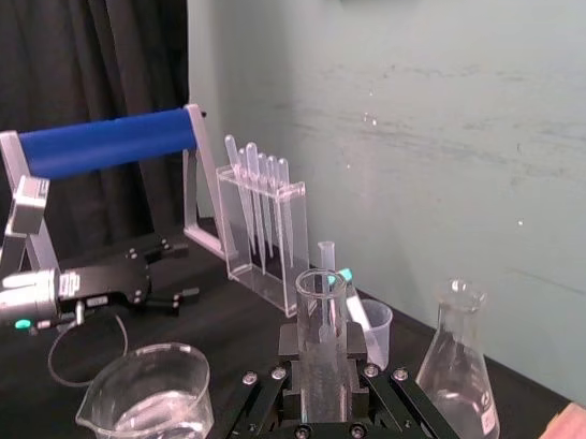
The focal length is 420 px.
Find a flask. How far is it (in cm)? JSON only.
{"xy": [453, 379], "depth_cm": 37.4}
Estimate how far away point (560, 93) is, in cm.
60.4
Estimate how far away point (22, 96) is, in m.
1.118
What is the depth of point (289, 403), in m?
0.146
